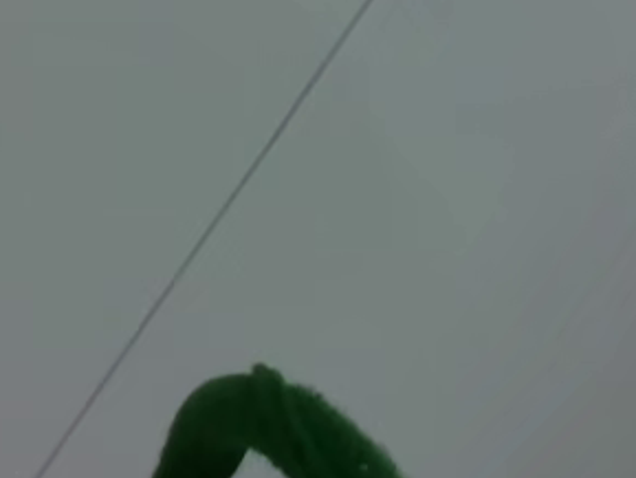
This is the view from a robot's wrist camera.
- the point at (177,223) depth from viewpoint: 18.5 in
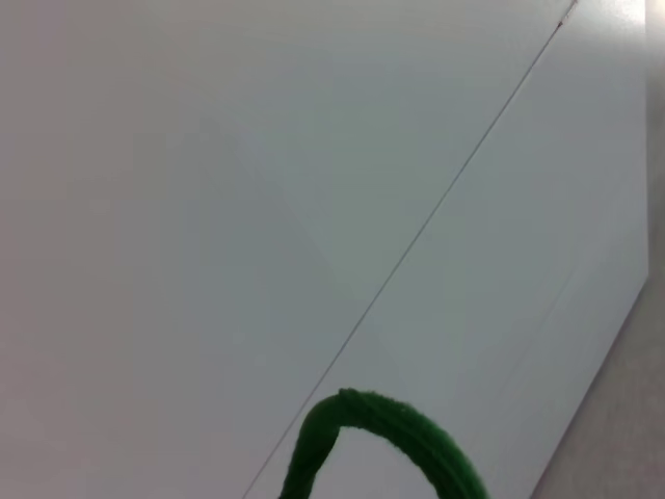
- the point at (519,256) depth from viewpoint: 28.1 in
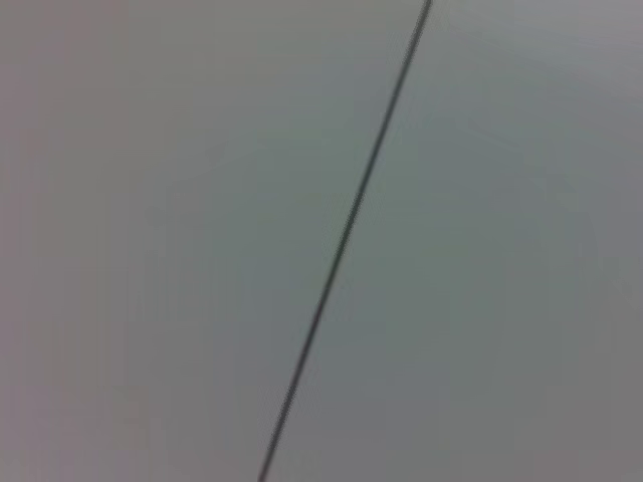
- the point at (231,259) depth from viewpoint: 11.6 in
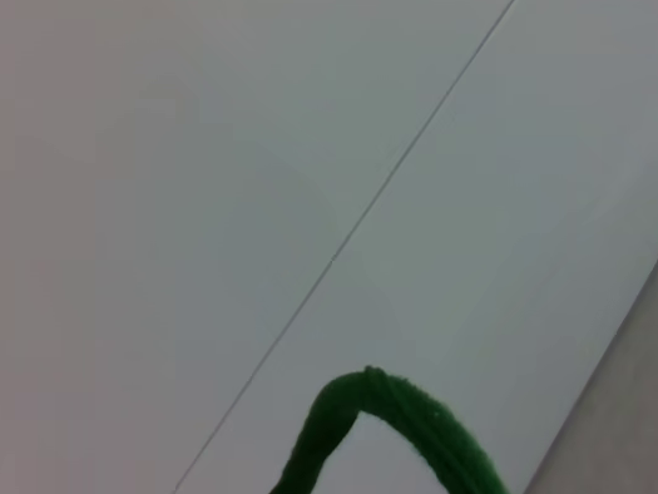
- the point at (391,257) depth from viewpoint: 21.5 in
